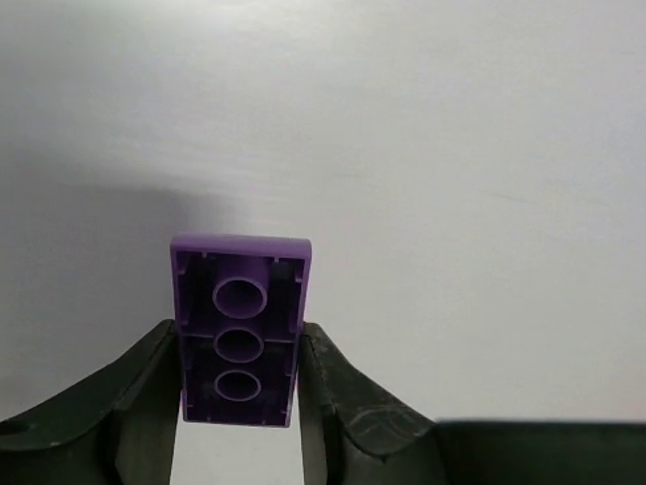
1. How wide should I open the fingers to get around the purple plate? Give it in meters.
0.03 m
